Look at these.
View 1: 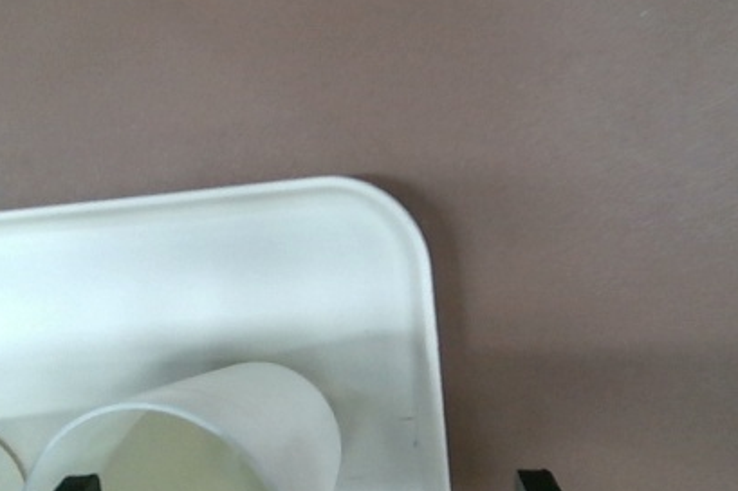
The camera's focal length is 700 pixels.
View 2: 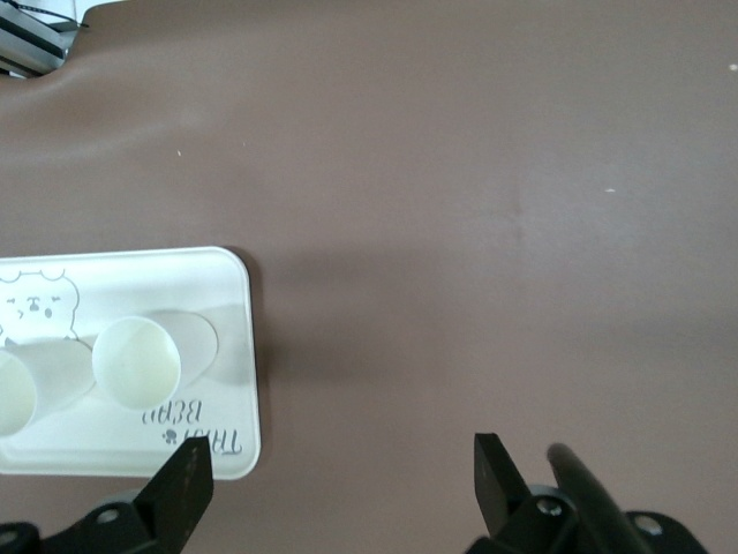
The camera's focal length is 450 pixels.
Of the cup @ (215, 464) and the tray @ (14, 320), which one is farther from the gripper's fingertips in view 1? The tray.
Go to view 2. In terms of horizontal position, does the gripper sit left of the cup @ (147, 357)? No.
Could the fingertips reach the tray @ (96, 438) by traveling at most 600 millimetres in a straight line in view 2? Yes.
